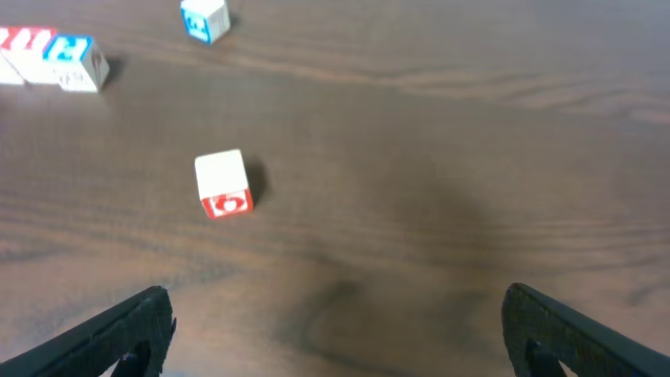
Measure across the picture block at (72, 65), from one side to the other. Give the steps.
True span ≈ 3.7 cm
Edge pixels: (56, 76), (98, 50)
Span in the image = √((98 - 56)² + (76 - 50)²) = 49 px
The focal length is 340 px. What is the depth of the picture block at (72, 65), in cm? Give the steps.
Depth = focal length · true span / span in the image = 340 · 3.7 / 49 = 25.7 cm
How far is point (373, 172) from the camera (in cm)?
26.0
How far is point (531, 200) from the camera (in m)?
0.258
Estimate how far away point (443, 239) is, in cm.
23.5
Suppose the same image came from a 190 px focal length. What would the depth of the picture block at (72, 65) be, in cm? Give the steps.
Depth = focal length · true span / span in the image = 190 · 3.7 / 49 = 14.3 cm
